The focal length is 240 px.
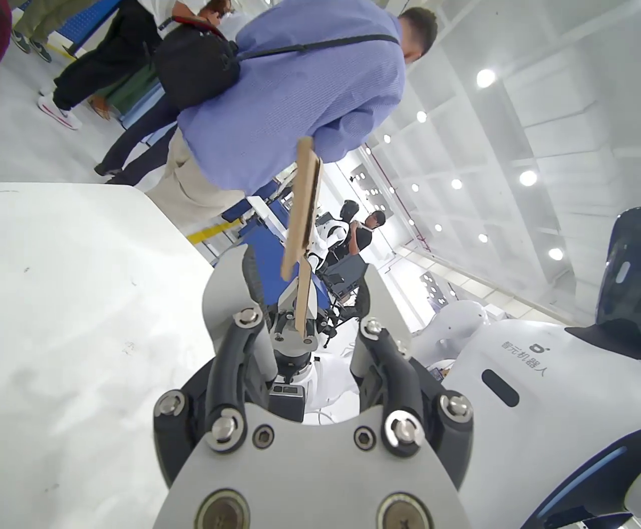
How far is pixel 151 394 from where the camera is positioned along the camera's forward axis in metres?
0.336

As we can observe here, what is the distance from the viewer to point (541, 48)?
2806 mm

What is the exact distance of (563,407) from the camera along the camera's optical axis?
0.268 meters

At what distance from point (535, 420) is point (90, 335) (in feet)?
1.986

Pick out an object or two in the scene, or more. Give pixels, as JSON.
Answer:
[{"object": "carton", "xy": [305, 201]}]

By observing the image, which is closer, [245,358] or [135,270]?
[245,358]

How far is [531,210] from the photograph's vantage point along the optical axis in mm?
4496

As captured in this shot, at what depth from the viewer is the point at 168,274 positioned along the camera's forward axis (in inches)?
21.17

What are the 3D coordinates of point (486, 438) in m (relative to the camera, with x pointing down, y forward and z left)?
(0.241, 0.324, -0.250)

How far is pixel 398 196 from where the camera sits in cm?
736.6

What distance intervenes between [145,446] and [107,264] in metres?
0.307

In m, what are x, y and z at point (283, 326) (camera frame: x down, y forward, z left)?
(0.072, 0.308, 0.037)

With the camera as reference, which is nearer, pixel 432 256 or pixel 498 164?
pixel 498 164

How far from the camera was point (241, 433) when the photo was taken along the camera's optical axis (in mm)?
57

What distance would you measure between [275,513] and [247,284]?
2.91 inches

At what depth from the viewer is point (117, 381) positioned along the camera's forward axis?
30.7cm

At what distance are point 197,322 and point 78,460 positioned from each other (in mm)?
313

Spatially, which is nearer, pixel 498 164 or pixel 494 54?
pixel 494 54
